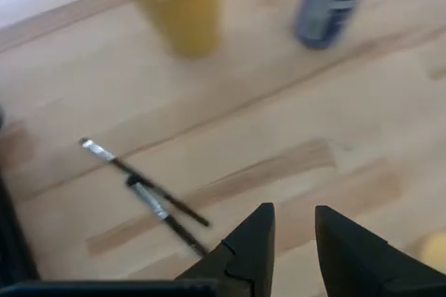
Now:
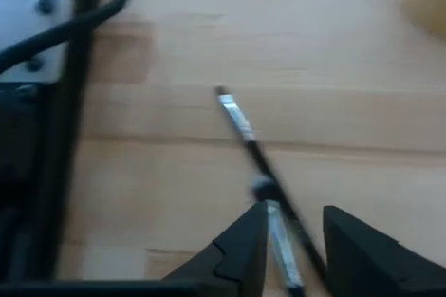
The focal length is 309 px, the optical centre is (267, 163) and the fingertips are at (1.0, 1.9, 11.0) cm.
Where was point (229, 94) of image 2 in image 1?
[89, 140]
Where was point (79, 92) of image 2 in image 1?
out of view
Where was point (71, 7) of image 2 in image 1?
out of view
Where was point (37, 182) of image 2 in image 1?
[2, 236]
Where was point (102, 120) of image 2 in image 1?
[21, 188]
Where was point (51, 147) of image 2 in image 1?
[0, 215]
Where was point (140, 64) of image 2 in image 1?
[28, 147]
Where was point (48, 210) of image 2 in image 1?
[17, 247]
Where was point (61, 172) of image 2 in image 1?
[12, 226]
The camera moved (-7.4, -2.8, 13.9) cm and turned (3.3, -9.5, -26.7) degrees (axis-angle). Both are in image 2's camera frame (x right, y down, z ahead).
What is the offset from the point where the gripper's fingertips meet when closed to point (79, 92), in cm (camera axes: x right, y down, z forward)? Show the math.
Match in image 1: out of view, so can't triangulate
Depth by eye ≈ 16.3 cm
Right of the camera ≈ -10.1 cm
Down from the camera ≈ -3.8 cm
From the fingertips = (right, down, depth) - fingertips = (-10.1, -3.8, 16.3) - (1.0, 1.9, 11.0) = (-11.1, -5.7, 5.3) cm
Between the fingers? no
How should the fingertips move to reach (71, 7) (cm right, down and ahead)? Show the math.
Match in image 1: out of view, so can't triangulate
Depth by eye ≈ 15.1 cm
Right of the camera ≈ -9.7 cm
Down from the camera ≈ -7.8 cm
From the fingertips = (right, down, depth) - fingertips = (-9.7, -7.8, 15.1) - (1.0, 1.9, 11.0) = (-10.7, -9.7, 4.1) cm
Between the fingers? no
